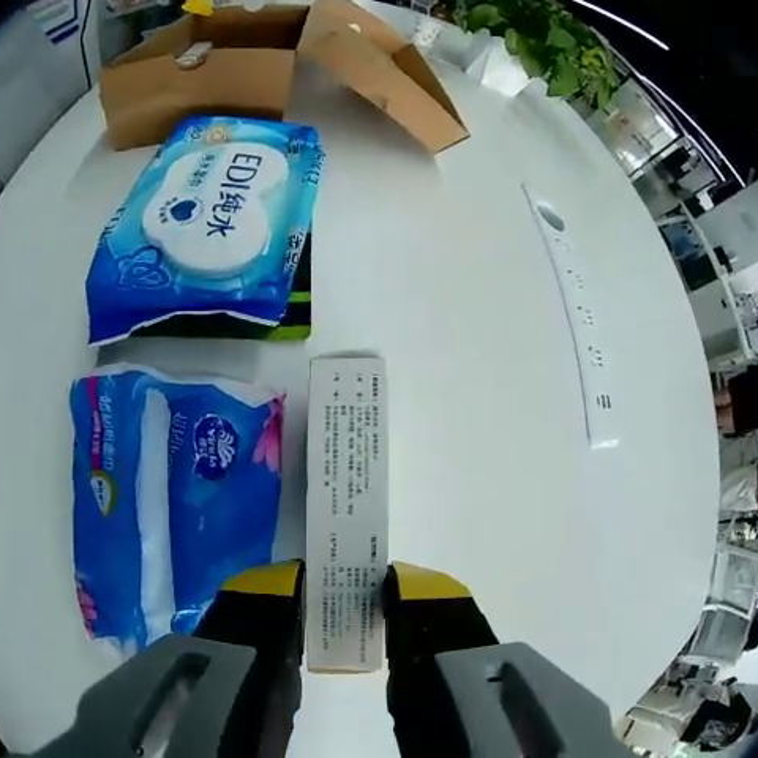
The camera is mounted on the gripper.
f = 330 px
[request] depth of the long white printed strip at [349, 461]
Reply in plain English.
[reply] By my estimate, the long white printed strip at [349, 461] is 113 millimetres from the camera.
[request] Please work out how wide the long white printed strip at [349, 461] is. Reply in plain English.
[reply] To grasp the long white printed strip at [349, 461], the gripper must open about 28 millimetres.
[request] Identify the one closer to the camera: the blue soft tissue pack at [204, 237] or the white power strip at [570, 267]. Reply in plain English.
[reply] Between the blue soft tissue pack at [204, 237] and the white power strip at [570, 267], the lens is nearest to the blue soft tissue pack.
